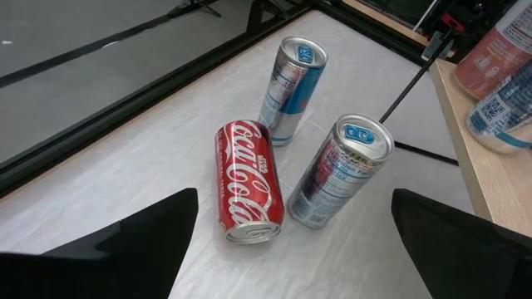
Q: lateral offset of the red can located at [250, 199] from the end effector's fingertips. (in inches) Use signs: + is right. -> -1.0
Please estimate the fingertips' distance from the slim can located at [499, 117]. (in inches) -> 8.1
In the wrist camera, up or down from the end effector centerline, how far is the red can located at [250, 199]? (in inches) Count up as positive. -> -2.6
Robot, how far forward along the approach axis is the red can located at [250, 199] from your fingertips? (in inches) -> 4.5
